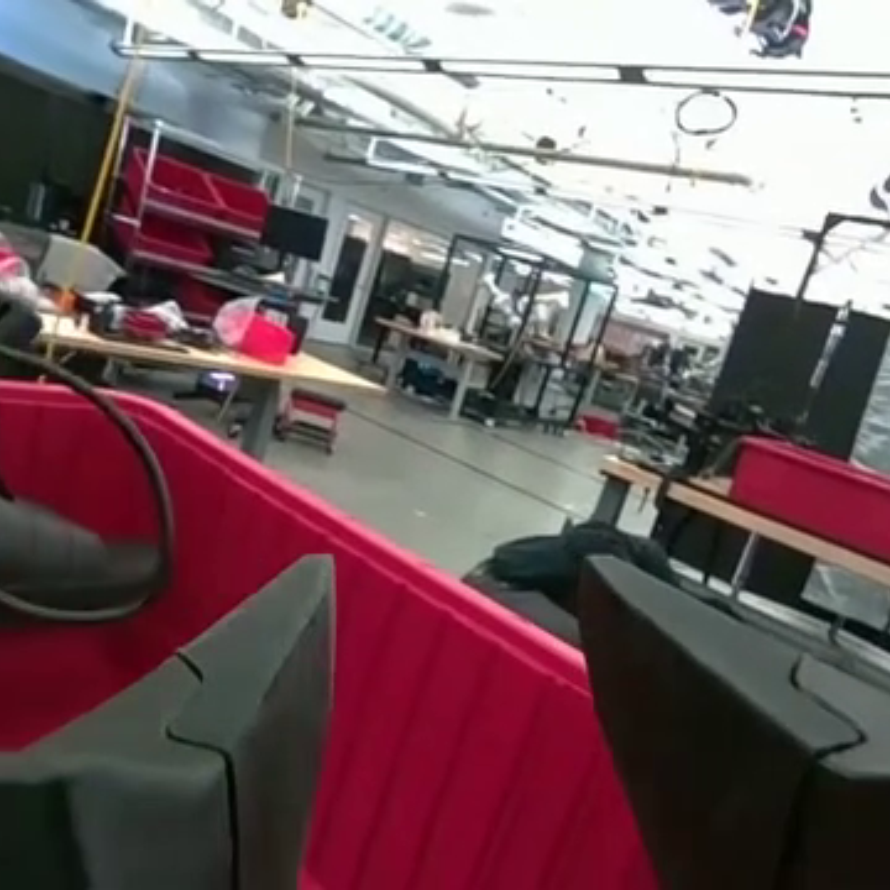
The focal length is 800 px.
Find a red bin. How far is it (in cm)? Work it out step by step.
Location: (851, 505)
Edges: (826, 538), (852, 466)
Size in pixels = sqrt((852 - 826)^2 + (538 - 466)^2) = 77 px
Real size ≈ 23.6 cm
Distance from the camera = focal length * real size / size in pixels = 800 * 23.6 / 77 = 245.2 cm
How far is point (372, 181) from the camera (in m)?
6.255
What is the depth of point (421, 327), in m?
6.428
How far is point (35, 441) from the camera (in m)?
0.583
